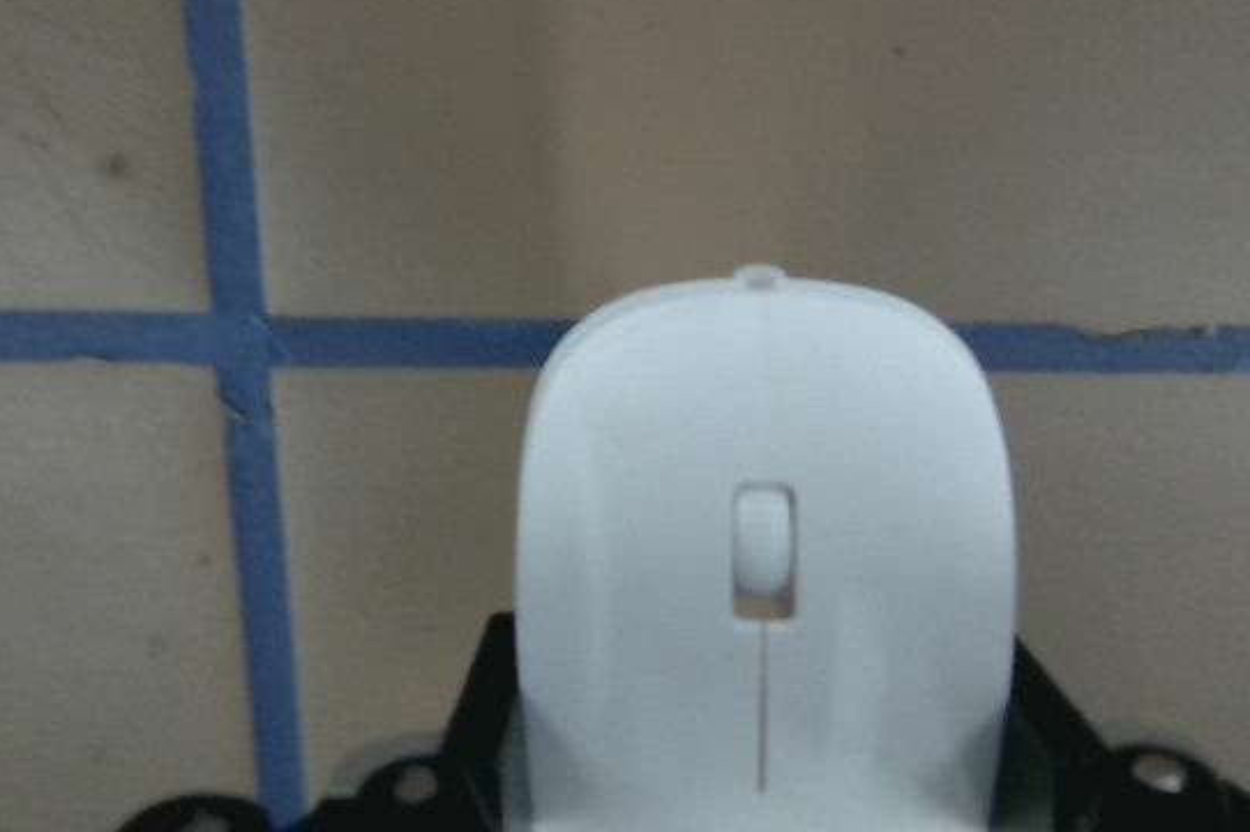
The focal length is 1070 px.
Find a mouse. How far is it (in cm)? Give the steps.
Position in the image: (764, 510)
Endpoints: (517, 548), (1013, 548)
Apparent size = 1013 - 517 = 496 px
Real size ≈ 5.9 cm
Depth = focal length * real size / apparent size = 1070 * 5.9 / 496 = 12.7 cm
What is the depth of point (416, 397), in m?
0.207
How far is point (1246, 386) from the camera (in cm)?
21.4
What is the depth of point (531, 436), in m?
0.125
